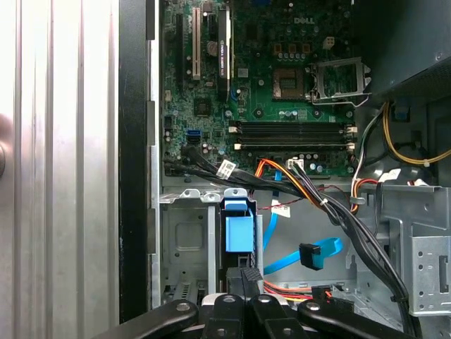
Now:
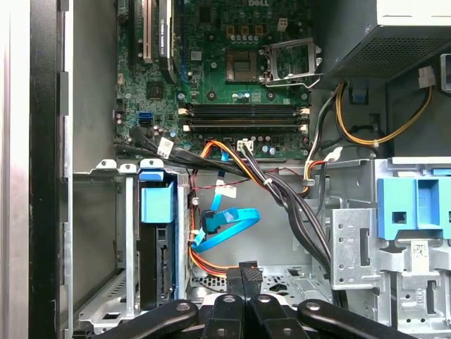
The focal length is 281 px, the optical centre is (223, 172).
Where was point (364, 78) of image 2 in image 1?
[411, 98]
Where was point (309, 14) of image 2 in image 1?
[353, 32]
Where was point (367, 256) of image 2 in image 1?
[445, 282]
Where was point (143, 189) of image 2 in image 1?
[227, 218]
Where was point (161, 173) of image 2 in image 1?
[244, 202]
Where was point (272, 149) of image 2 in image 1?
[319, 166]
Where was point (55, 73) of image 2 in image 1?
[144, 103]
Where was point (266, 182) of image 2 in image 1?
[322, 202]
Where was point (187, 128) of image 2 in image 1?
[238, 147]
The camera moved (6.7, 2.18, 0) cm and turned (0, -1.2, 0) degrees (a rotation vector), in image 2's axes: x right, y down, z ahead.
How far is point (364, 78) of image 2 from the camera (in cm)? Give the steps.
Same point in image 1: (411, 98)
Lens distortion: small
Corrected for the turn = (411, 98) rotated by (0, 1.2, 0) degrees = (420, 97)
Disparity in x = 420 − 364 = 56 px
Pixels from centre = 420 − 223 = 197 px
Depth = (focal length × move right − pixels from centre × move ahead) / disparity = (281 × 6.7 − 197 × 0) / 56 = (1882.7 − 0) / 56 = 1882.7 / 56 = 33.6 cm
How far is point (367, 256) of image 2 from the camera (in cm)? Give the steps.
Same point in image 1: (445, 282)
Lens distortion: small
Corrected for the turn = (445, 282) rotated by (0, 1.2, 0) degrees = (455, 284)
Disparity in x = 455 − 367 = 88 px
Pixels from centre = 455 − 223 = 232 px
Depth = (focal length × move right − pixels from centre × move ahead) / disparity = (281 × 6.7 − 232 × 0) / 88 = (1882.7 − 0) / 88 = 1882.7 / 88 = 21.4 cm
